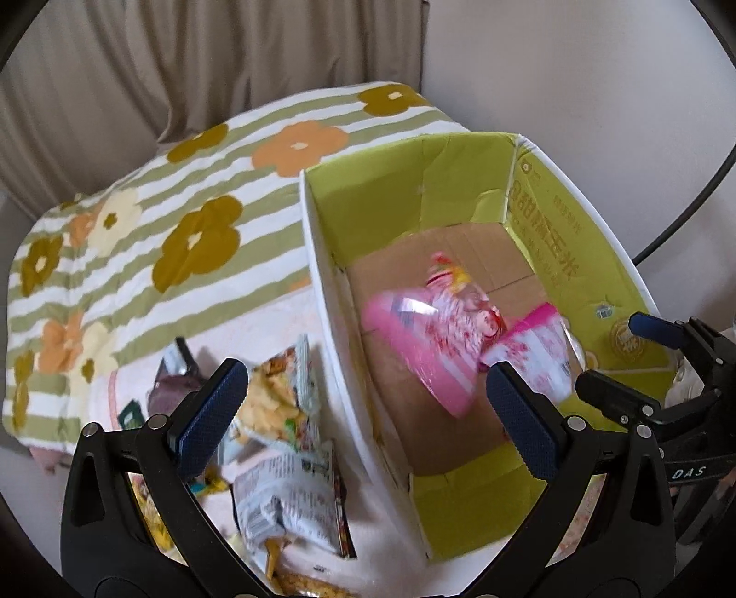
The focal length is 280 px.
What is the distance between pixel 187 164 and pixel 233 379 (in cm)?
98.0

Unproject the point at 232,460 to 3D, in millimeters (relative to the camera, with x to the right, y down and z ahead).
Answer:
(-123, 161, 197)

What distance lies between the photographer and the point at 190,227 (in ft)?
2.033

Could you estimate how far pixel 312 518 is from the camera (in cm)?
13.6

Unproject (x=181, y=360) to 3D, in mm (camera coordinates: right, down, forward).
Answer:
(-179, 75, 221)

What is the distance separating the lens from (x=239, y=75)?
85.6 centimetres

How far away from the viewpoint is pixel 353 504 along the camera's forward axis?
20.4cm

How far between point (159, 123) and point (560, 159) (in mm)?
1503

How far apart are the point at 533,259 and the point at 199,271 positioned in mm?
629

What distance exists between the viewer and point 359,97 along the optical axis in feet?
2.916

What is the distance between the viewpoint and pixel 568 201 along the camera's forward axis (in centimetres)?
22.3

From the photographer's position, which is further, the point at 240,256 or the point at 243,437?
the point at 240,256

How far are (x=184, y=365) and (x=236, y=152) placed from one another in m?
0.772

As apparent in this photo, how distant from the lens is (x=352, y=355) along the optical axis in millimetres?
196

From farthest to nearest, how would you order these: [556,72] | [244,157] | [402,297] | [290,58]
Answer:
[290,58]
[244,157]
[556,72]
[402,297]

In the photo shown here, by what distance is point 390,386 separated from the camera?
0.255 metres

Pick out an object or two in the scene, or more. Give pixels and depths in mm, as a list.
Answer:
- green striped blanket (152,221): 655 mm
- pale pink cloth (258,318): 306 mm

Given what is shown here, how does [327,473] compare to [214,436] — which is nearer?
[214,436]
